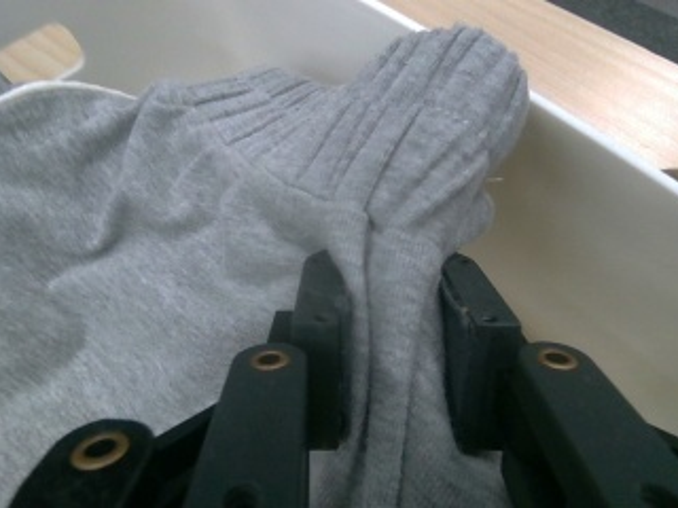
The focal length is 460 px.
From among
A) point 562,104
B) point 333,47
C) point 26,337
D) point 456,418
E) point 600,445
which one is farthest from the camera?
point 562,104

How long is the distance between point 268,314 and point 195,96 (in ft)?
0.300

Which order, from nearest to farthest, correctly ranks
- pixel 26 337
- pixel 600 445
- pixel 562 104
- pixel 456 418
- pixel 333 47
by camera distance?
pixel 600 445 → pixel 456 418 → pixel 26 337 → pixel 333 47 → pixel 562 104

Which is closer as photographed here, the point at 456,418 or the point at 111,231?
the point at 456,418

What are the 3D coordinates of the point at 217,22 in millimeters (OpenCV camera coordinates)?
(-57, -108, 213)

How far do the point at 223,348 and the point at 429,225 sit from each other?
59mm

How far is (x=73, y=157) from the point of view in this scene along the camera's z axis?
155mm

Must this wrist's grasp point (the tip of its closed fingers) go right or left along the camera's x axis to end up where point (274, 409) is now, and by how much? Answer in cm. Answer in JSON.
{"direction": "left", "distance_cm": 1.8}

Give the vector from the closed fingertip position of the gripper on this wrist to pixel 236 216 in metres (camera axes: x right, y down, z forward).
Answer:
(-0.038, -0.017, 0.014)

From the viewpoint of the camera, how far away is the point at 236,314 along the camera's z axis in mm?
117

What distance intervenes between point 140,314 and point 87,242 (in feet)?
0.125

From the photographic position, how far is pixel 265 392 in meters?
0.061

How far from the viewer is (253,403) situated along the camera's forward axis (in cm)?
5.9

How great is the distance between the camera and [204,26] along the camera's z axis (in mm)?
217

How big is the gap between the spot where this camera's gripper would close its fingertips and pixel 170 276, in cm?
6.2

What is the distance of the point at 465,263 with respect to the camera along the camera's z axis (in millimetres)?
91

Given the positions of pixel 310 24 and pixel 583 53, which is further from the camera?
pixel 583 53

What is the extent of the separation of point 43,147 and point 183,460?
0.438 feet

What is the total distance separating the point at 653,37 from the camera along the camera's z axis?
1.181 m

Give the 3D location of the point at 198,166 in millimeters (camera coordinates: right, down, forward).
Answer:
(-45, -28, 148)

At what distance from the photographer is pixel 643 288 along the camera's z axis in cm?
13.1

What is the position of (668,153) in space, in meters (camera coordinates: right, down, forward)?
(0.165, -0.050, 0.227)

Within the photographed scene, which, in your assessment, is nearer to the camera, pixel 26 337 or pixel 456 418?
pixel 456 418

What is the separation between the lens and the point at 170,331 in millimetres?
122

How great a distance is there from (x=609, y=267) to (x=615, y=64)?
0.181 m

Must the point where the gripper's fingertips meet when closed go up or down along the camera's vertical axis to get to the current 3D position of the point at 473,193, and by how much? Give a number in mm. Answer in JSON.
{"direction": "up", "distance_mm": 19}

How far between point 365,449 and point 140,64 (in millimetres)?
210
